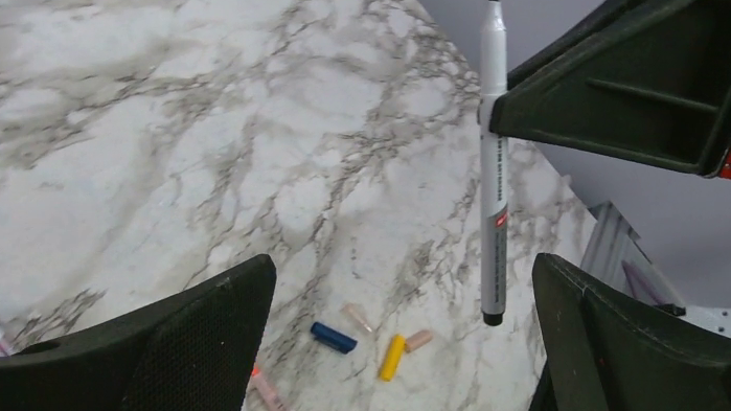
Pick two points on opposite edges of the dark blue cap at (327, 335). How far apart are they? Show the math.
True span ≈ 4.1 cm
Edges: (311, 327), (353, 348)
Span in pixels = √((353 − 311)² + (348 − 327)²) = 47 px
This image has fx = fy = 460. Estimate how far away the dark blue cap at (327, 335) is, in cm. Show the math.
Depth = focal length × true span ÷ span in pixels = 460 × 4.1 ÷ 47 = 40.1 cm
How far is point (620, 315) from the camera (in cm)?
9.2
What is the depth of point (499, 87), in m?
0.15
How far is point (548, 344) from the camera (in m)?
0.13
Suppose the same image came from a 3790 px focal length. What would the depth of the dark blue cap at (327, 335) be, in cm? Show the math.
Depth = focal length × true span ÷ span in pixels = 3790 × 4.1 ÷ 47 = 330.6 cm
